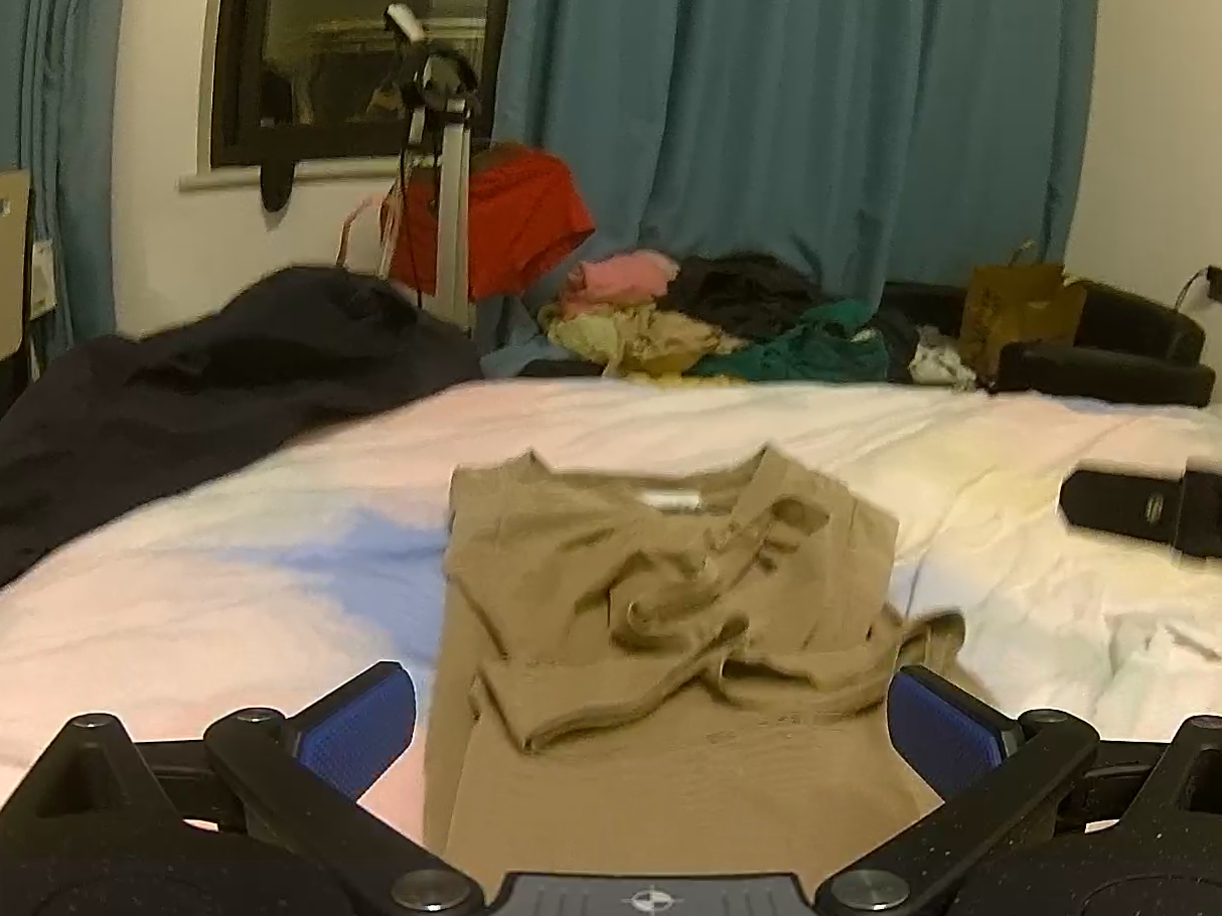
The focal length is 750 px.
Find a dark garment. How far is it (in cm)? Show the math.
Location: (749, 296)
Endpoints: (682, 268), (801, 314)
Apparent size = √((801 − 682)² + (314 − 268)²) = 128 px
Real size ≈ 26.9 cm
Distance = focal length × real size / apparent size = 750 × 26.9 / 128 = 157.6 cm
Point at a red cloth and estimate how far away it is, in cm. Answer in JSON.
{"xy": [525, 209], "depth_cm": 128.4}
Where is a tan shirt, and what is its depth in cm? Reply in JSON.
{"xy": [665, 663], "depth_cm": 35.6}
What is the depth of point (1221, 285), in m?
1.376
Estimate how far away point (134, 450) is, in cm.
45.3
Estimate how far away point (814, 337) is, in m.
1.449
